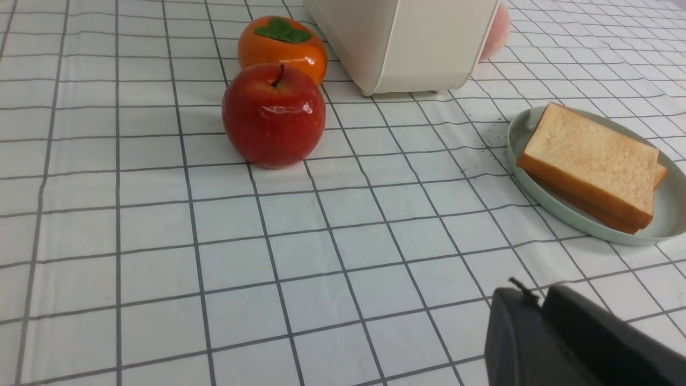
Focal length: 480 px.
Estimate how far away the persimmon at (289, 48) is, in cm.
43.2
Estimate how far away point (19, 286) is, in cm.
28.6
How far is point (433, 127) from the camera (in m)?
0.49
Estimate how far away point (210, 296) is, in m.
0.31
